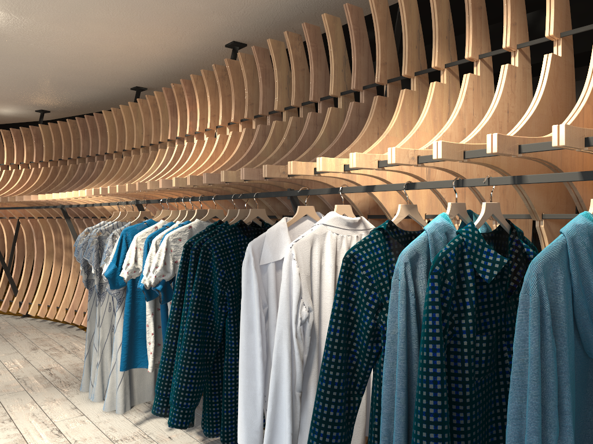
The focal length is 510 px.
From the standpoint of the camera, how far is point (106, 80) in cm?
549

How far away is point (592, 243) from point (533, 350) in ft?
1.05

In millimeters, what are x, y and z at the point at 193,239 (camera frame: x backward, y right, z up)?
(-2563, -513, -132)

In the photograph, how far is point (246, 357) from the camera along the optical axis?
208cm

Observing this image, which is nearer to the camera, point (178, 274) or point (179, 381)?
point (179, 381)

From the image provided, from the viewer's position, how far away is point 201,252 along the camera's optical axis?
7.85ft

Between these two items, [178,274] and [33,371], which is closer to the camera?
[178,274]

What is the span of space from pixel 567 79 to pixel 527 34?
31 centimetres

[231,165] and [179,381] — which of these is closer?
[179,381]

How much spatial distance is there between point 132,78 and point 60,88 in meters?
1.02

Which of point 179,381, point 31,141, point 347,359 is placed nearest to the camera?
point 347,359

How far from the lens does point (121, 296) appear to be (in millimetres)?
3473

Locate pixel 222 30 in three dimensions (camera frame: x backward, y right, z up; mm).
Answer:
(-4024, -583, 1435)

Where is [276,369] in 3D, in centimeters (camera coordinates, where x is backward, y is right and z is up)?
(-189, -7, -57)

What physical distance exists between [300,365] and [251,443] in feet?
1.46

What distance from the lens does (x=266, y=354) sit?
85.2 inches

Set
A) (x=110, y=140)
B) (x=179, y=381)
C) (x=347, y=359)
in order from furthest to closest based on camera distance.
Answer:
(x=110, y=140) > (x=179, y=381) > (x=347, y=359)

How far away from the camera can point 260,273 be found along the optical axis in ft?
6.97

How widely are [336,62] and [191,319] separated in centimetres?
172

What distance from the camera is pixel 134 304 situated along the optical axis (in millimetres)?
3189

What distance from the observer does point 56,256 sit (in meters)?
6.51

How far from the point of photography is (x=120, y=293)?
3.47 m

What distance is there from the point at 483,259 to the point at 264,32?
3.13 meters
